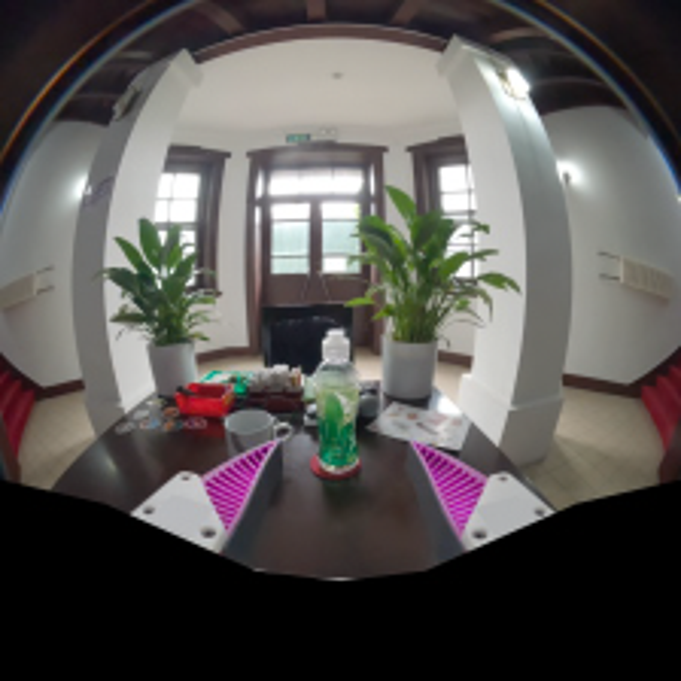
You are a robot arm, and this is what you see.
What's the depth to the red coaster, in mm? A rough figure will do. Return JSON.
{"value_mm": 423}
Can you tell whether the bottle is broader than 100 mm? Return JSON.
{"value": false}
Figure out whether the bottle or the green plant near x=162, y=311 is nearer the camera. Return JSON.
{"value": "bottle"}
